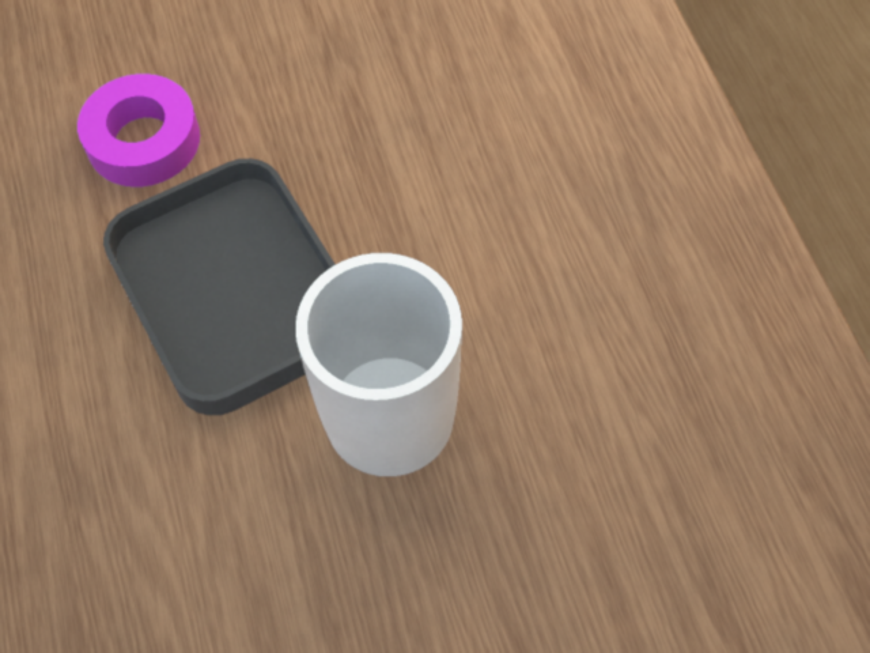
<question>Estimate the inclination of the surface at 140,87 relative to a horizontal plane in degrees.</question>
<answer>approximately 0°</answer>
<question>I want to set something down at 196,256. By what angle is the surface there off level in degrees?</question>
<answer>approximately 0°</answer>
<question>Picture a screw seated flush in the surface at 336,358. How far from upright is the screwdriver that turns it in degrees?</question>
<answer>approximately 87°</answer>
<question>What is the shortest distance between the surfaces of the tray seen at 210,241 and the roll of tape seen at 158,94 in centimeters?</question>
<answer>approximately 2 cm</answer>
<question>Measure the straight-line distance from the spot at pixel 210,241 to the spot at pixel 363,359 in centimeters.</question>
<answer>approximately 11 cm</answer>
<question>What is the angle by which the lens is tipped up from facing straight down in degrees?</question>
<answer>approximately 28°</answer>
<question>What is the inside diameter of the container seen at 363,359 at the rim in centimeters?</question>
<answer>approximately 6 cm</answer>
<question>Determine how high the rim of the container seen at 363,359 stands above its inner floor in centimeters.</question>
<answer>approximately 9 cm</answer>
